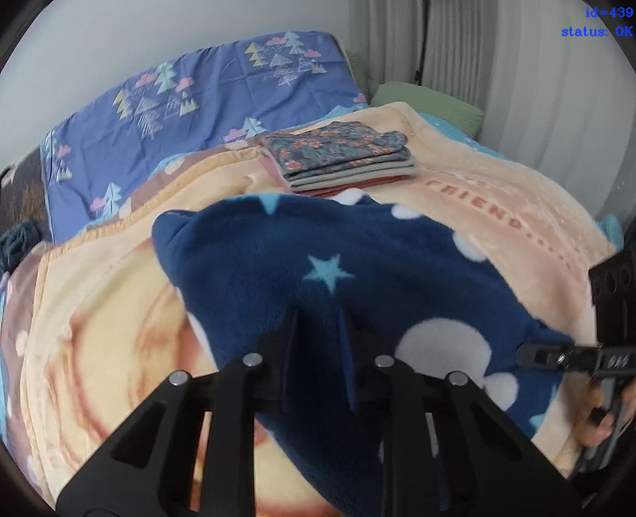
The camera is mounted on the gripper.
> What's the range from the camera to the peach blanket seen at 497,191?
33.8 cm
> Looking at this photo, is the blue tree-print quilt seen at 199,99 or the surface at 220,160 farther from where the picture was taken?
the blue tree-print quilt seen at 199,99
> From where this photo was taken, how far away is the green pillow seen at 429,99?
83.8 cm
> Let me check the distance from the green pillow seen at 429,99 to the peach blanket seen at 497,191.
77.3 cm
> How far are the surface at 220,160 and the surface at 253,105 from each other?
48.5 cm
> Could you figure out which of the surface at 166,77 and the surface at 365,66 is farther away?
the surface at 365,66
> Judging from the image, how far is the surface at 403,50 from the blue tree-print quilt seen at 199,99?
105.4 cm
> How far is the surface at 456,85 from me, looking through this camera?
79.2 cm
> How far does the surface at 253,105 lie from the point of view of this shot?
83.5 cm
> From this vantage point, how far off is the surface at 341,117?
59.7 cm
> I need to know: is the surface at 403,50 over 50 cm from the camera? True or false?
true
